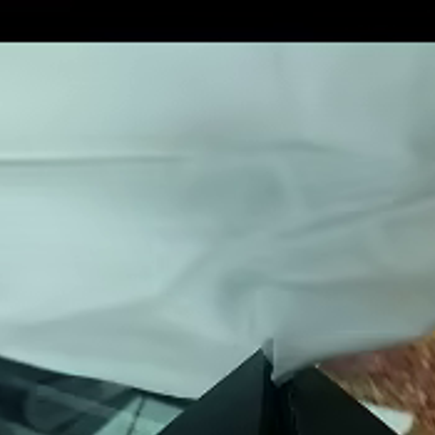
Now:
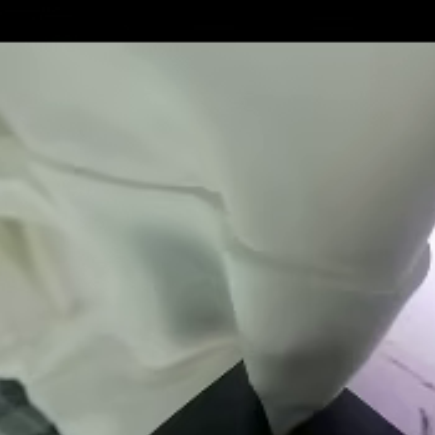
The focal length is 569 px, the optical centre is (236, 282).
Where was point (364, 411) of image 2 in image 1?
on the gripper
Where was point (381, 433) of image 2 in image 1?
on the gripper
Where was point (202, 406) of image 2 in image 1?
on the gripper
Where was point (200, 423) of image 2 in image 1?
on the gripper
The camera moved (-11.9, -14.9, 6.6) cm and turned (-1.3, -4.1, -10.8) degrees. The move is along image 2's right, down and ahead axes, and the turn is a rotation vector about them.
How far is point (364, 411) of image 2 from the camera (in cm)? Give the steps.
In image 1: it moves with the camera, so can't triangulate
Depth ~ 12.2 cm
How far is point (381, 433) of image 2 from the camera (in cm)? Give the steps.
In image 1: it moves with the camera, so can't triangulate
Depth ~ 10.9 cm
